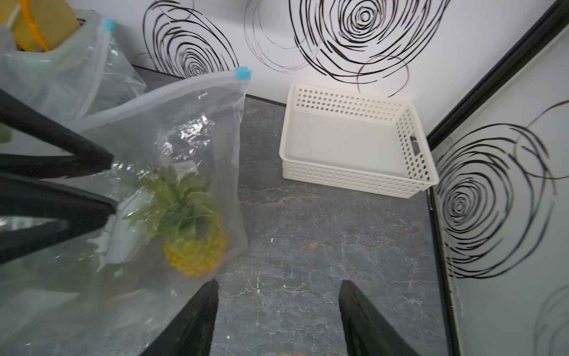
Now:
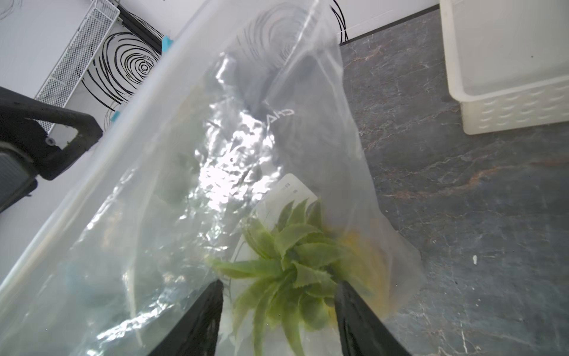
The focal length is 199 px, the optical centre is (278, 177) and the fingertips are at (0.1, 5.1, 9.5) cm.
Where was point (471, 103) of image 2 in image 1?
[285, 162]
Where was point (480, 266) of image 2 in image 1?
[273, 243]
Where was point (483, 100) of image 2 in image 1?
[290, 162]
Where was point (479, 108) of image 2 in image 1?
[288, 165]
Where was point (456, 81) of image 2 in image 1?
[283, 149]
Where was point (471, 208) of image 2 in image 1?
[276, 214]
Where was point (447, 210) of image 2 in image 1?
[266, 214]
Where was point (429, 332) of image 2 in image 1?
[242, 281]
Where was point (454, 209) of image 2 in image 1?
[269, 214]
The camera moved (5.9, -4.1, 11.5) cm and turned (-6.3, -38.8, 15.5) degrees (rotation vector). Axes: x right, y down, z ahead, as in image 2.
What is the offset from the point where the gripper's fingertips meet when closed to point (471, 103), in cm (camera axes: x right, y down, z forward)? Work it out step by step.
Same point in image 1: (285, 162)
Lens distortion: small
With the camera's turn undone = (285, 162) rotated by (6.3, 38.8, -15.5) degrees = (439, 106)
Disparity in x = 439 - 471 = -32 px
Pixels from centre = 439 - 278 = 161 px
Depth = (focal length × move right - pixels from centre × move ahead) / disparity = (199 × 5.9 - 161 × 11.5) / (-32) = (1174.1 - 1851.5) / (-32) = -677.4 / (-32) = 21.2 cm
Right of the camera ≈ 20.6 cm
Down from the camera ≈ -7.3 cm
From the fingertips = (right, down, depth) - fingertips = (20.6, -7.3, 21.2) - (0.1, 5.1, 9.5) = (20.5, -12.4, 11.7) cm
Between the fingers? no
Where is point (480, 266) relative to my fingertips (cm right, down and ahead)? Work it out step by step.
Same point in image 1: (273, 243)
Lens distortion: small
With the camera's turn undone = (273, 243) rotated by (6.3, 38.8, -15.5) degrees = (448, 211)
Disparity in y = 211 - 266 = -55 px
Pixels from centre = 211 - 177 = 34 px
Depth = (focal length × move down - pixels from centre × move ahead) / disparity = (199 × (-4.1) - 34 × 11.5) / (-55) = (-815.9 - 391) / (-55) = -1206.9 / (-55) = 21.9 cm
Right of the camera ≈ 22.4 cm
Down from the camera ≈ 9.3 cm
From the fingertips = (right, down, depth) - fingertips = (22.4, 9.3, 21.9) - (0.1, 5.1, 9.5) = (22.3, 4.2, 12.4) cm
Between the fingers? no
